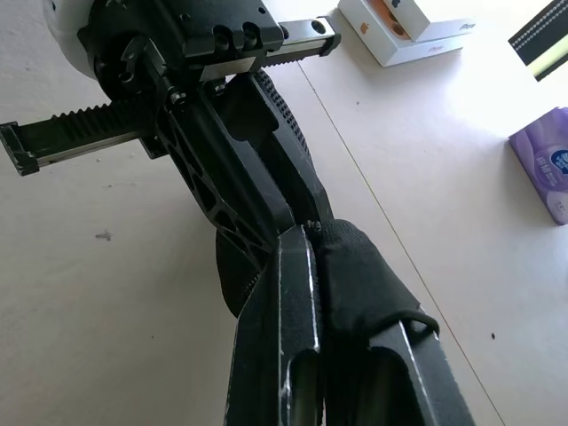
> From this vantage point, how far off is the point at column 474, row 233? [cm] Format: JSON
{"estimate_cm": 34.1}
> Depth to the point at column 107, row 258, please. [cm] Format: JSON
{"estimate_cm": 20.5}
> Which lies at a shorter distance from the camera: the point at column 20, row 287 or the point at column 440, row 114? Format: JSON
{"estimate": "point at column 20, row 287"}
